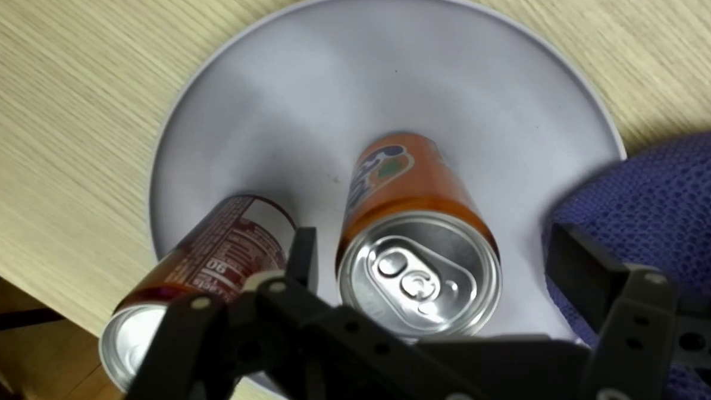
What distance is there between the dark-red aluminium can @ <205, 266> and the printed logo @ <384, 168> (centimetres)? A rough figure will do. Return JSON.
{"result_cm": 8}
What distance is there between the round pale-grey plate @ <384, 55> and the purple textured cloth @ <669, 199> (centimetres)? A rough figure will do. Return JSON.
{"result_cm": 15}
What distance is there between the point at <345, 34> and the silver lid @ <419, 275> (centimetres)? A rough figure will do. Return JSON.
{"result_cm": 13}
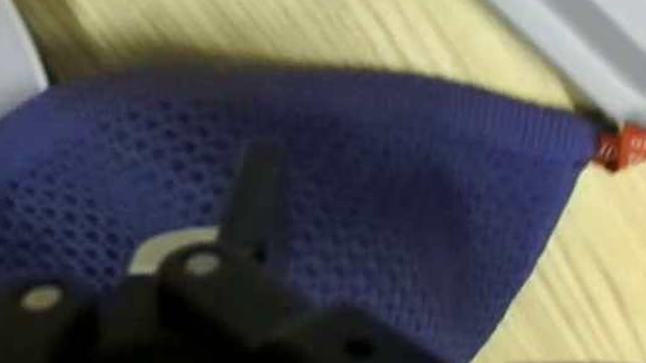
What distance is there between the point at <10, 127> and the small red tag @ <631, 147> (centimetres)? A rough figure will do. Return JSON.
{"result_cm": 18}
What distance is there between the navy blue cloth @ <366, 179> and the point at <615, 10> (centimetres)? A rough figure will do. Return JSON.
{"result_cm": 9}
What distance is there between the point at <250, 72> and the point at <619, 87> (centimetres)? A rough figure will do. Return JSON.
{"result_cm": 11}
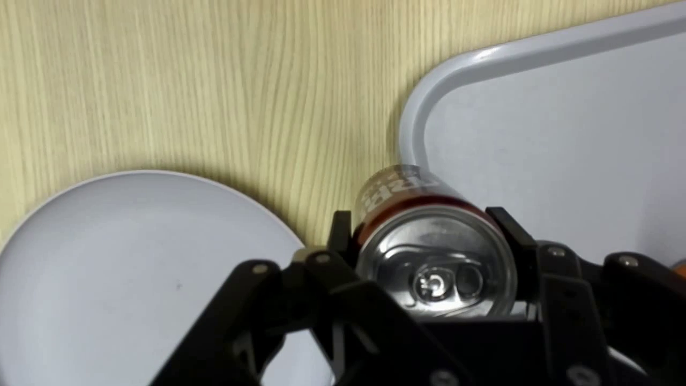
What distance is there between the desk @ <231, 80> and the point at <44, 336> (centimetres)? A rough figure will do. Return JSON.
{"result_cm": 25}
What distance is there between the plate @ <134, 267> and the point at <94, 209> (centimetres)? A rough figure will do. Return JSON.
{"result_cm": 5}
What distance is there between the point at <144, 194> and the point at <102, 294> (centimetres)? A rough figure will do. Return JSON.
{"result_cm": 9}
